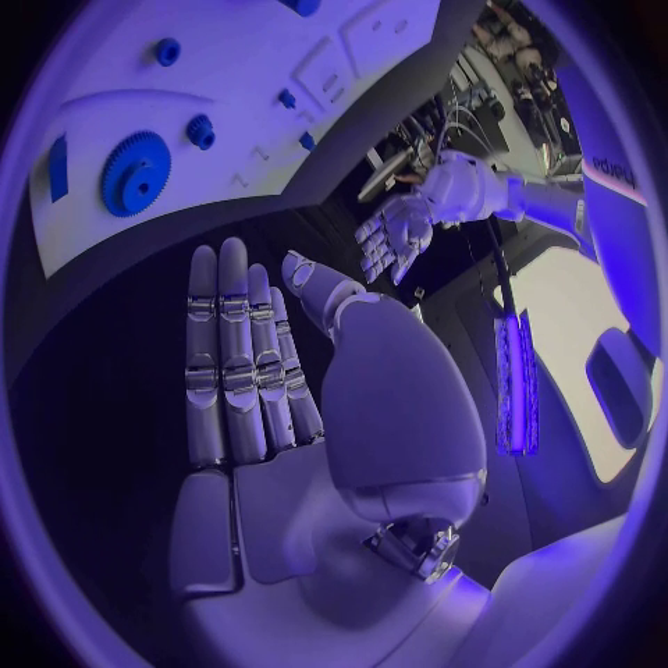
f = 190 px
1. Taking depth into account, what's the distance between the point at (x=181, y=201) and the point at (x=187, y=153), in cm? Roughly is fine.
5 centimetres
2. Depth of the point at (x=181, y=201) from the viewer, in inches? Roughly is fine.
6 inches
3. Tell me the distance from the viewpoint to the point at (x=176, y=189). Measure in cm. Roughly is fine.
13 centimetres
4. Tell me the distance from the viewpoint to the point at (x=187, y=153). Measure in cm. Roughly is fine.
11 centimetres
